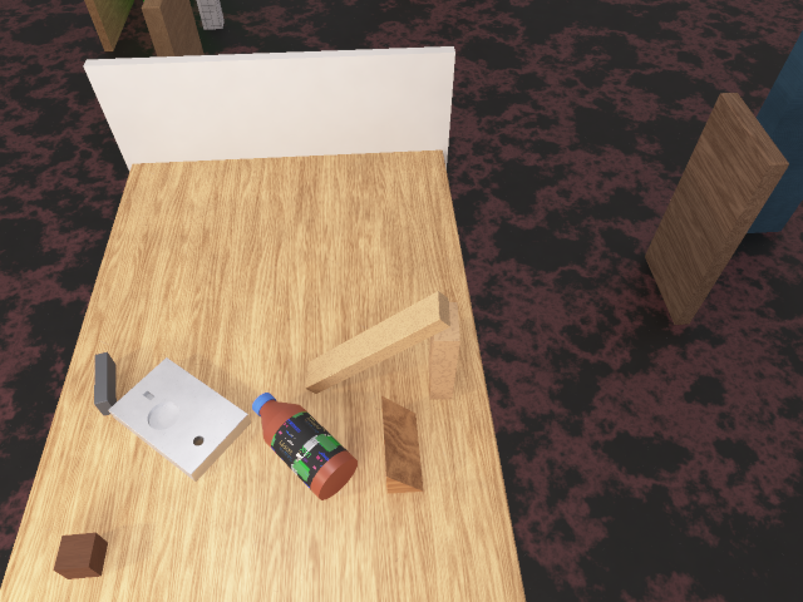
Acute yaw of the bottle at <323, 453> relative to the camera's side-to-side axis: 44°
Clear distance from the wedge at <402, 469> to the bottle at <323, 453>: 1.3 inches
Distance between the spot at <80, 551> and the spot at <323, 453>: 11.2 inches
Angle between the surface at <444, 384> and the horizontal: 90°
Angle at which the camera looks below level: 52°
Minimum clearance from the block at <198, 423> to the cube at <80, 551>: 4.4 inches
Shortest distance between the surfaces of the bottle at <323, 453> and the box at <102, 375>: 7.5 inches
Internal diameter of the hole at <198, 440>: 0.6 inches
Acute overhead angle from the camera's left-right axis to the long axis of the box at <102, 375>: 73°
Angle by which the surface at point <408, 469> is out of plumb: 40°
